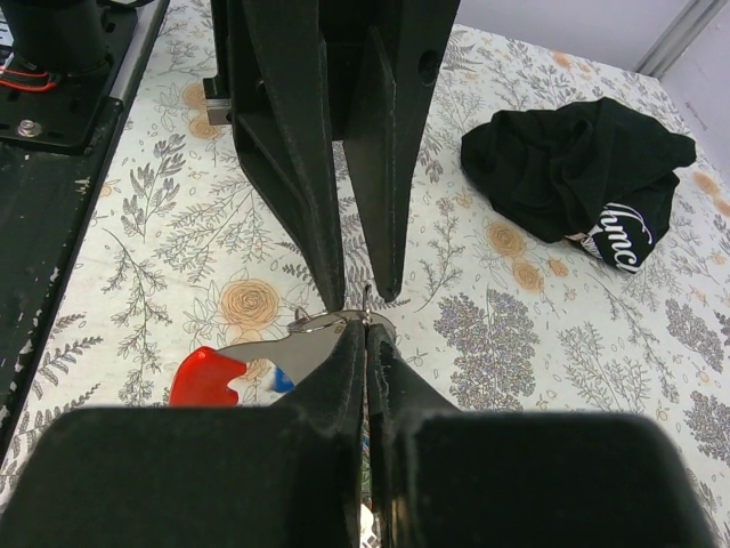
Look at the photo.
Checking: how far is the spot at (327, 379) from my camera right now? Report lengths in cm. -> 9.5
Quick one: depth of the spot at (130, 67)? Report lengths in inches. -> 15.4
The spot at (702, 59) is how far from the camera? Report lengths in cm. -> 65.4
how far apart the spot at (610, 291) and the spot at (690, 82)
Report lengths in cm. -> 47.9
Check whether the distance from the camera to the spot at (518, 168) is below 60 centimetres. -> yes
